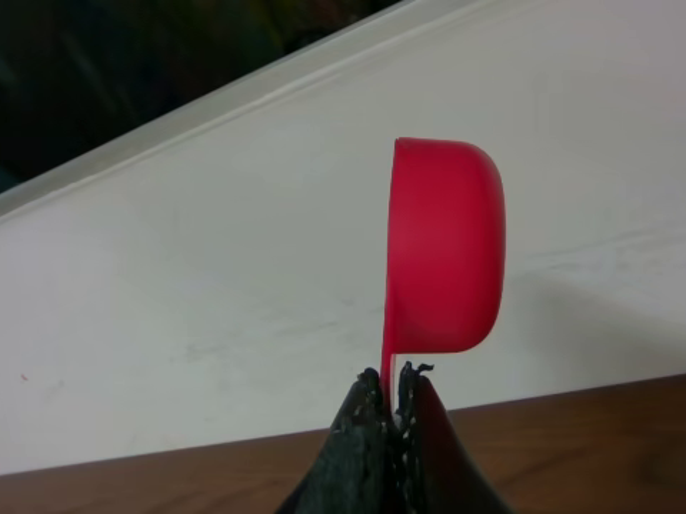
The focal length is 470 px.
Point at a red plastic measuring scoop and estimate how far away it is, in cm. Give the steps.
Location: (446, 223)
Endpoints: (387, 273), (501, 279)
Size in pixels = √((501 − 387)² + (279 − 273)²) = 114 px
Physical size ≈ 2.4 cm
Distance = focal length × physical size / size in pixels = 470 × 2.4 / 114 = 9.9 cm
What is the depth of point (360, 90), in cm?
36.0
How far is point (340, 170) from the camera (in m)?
0.39
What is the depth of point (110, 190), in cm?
44.8
